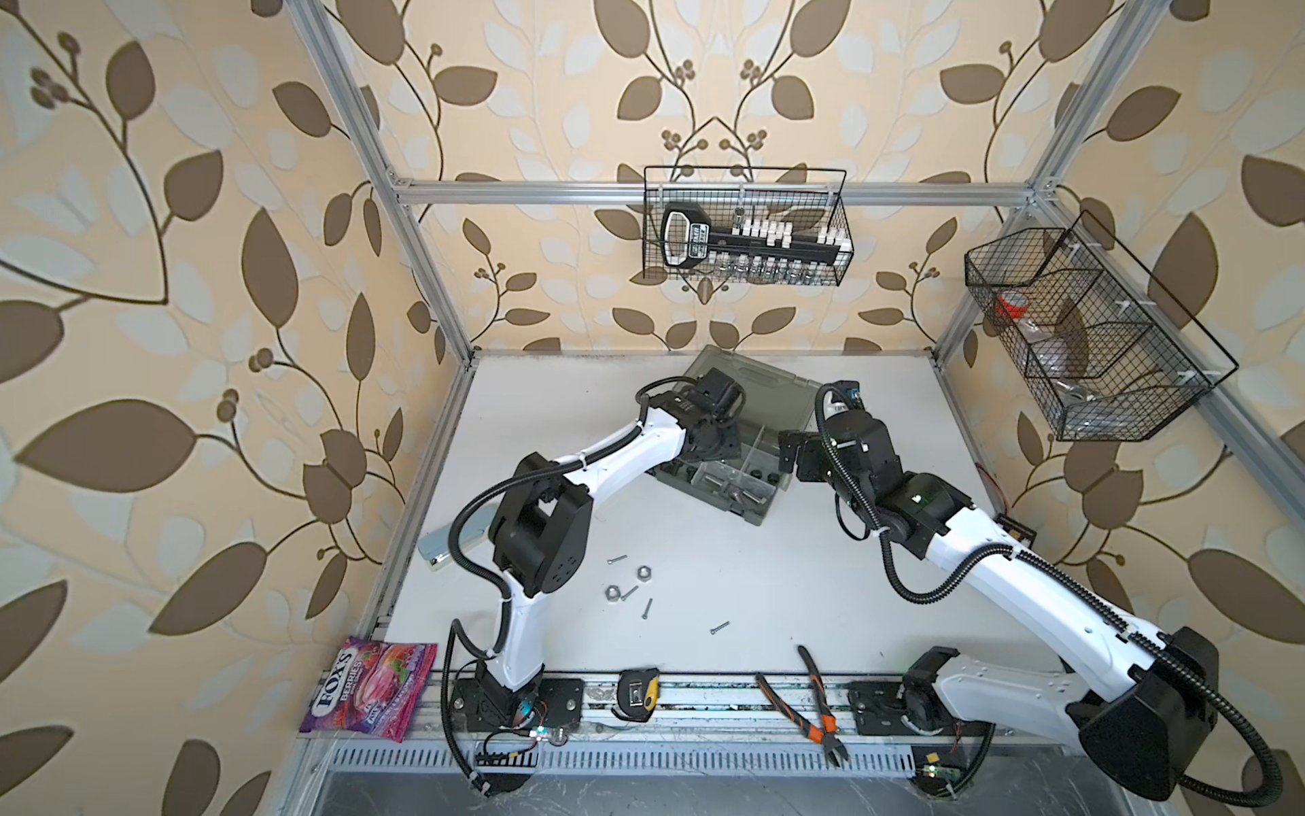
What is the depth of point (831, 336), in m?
1.223
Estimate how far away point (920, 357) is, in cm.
122.8
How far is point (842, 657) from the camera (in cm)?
79.9
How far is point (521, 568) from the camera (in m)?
0.528
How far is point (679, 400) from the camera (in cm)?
68.3
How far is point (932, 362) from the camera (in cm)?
123.0
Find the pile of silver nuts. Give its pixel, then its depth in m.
(644, 572), 0.886 m
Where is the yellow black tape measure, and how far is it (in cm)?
(641, 686), 74.4 cm
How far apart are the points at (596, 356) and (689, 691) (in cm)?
75.4
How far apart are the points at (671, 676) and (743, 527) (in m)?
0.286
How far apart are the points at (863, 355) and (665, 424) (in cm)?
78.2
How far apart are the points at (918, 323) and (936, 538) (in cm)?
82.7
